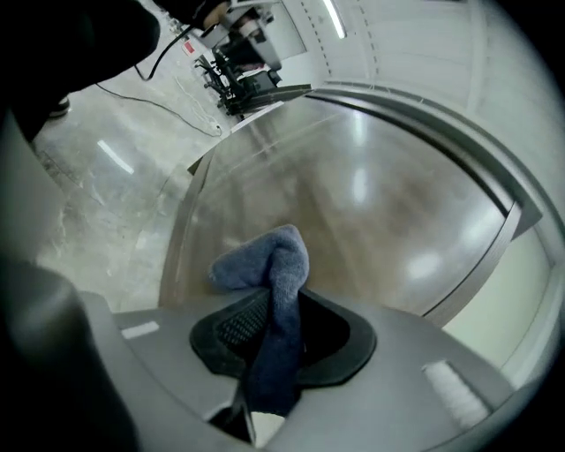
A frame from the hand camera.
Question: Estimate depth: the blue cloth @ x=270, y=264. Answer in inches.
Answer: 4.1 in

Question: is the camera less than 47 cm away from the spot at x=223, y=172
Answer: yes

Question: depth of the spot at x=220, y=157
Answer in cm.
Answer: 40.8 cm

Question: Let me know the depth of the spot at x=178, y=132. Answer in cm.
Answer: 57.5 cm

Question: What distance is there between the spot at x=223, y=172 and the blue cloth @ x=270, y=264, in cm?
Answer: 32.0 cm

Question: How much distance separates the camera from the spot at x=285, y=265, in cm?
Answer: 9.9 cm

